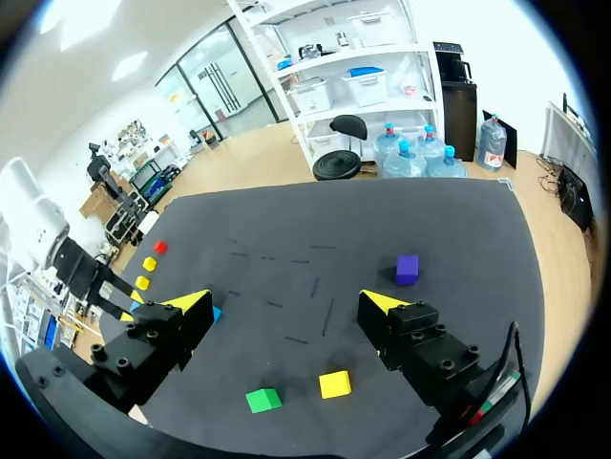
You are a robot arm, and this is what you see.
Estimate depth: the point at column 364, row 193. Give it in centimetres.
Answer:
39.0
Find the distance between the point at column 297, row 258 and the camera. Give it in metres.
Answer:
0.348
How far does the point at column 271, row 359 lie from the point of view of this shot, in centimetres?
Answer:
24.0
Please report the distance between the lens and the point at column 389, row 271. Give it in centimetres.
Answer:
26.6
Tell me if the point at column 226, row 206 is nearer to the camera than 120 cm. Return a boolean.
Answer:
true
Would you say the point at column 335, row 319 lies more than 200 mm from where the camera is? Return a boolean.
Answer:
true
